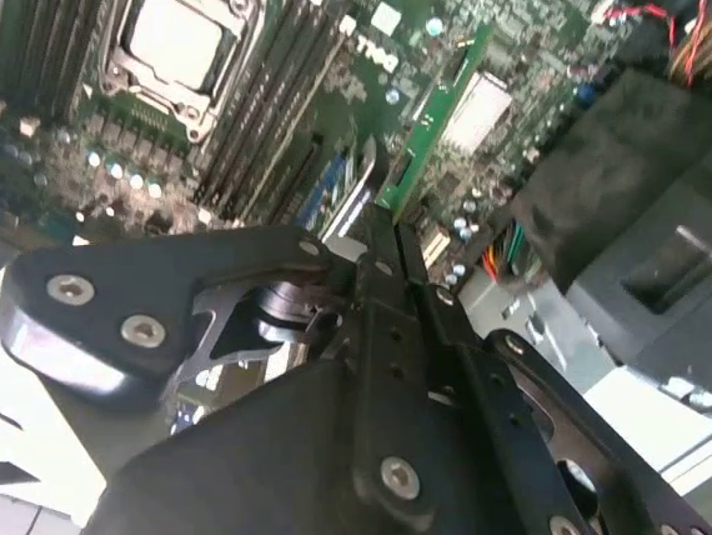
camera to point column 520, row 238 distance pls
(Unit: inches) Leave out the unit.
11.9
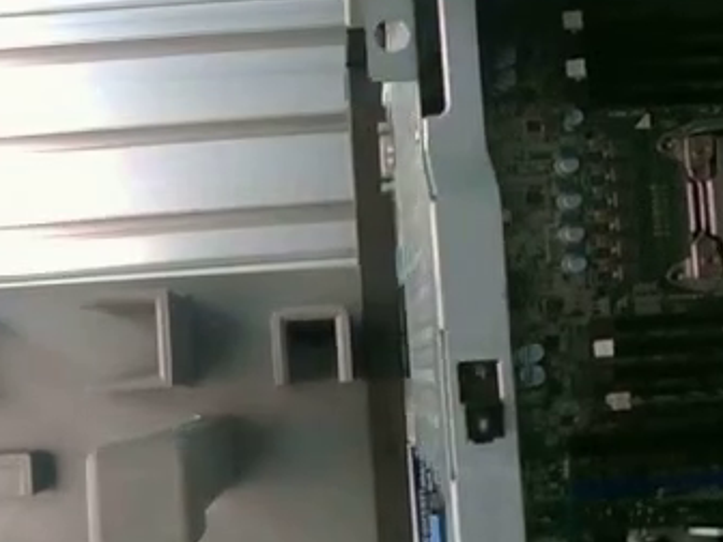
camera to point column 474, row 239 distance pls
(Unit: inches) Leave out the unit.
8.1
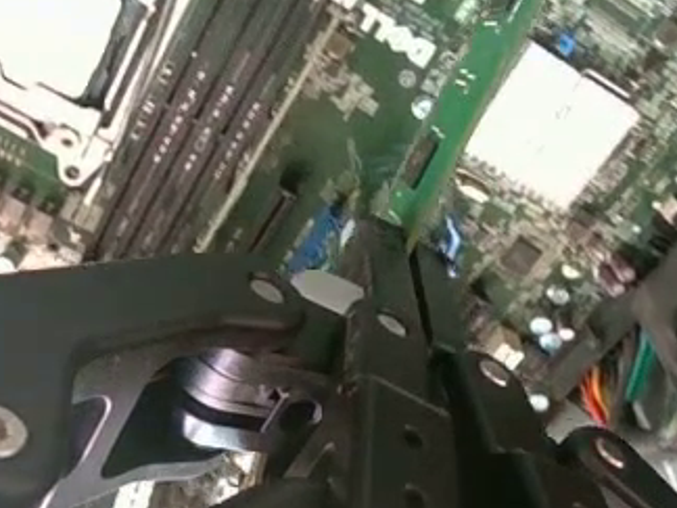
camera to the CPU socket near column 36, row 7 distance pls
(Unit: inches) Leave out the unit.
10.3
